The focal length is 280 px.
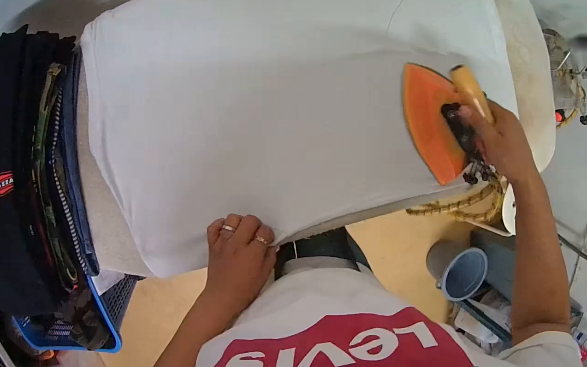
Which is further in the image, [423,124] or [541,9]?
[541,9]

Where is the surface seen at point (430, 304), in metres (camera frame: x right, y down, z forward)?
(0.771, 0.683, 1.369)

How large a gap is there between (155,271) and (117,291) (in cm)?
42.1

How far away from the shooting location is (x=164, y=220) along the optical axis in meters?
0.385

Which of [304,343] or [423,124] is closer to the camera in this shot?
[304,343]

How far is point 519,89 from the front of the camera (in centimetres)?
41.2

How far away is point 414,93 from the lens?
0.378m

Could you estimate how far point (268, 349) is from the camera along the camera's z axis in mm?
195

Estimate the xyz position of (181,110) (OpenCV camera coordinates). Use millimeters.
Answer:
(-158, -104, 366)

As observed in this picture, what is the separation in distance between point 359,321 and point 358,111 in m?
0.285

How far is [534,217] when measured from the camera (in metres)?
0.249

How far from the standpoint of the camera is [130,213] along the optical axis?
1.247ft

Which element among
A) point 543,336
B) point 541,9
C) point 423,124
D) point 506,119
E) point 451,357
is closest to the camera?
point 451,357

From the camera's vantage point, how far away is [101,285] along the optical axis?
0.553 metres

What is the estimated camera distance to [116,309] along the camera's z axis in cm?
62.2

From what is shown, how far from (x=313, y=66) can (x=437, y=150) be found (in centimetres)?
22.6

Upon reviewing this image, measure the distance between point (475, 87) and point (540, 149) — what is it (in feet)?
1.105

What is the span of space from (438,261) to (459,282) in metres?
0.165

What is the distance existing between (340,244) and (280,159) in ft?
1.007

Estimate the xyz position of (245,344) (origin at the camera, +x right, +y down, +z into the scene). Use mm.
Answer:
(-46, 134, 210)

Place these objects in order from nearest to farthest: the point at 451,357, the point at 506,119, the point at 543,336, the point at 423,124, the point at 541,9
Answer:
the point at 451,357 → the point at 543,336 → the point at 506,119 → the point at 423,124 → the point at 541,9

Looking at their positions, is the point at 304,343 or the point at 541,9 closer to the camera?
the point at 304,343

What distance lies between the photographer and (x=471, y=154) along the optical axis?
0.381 meters
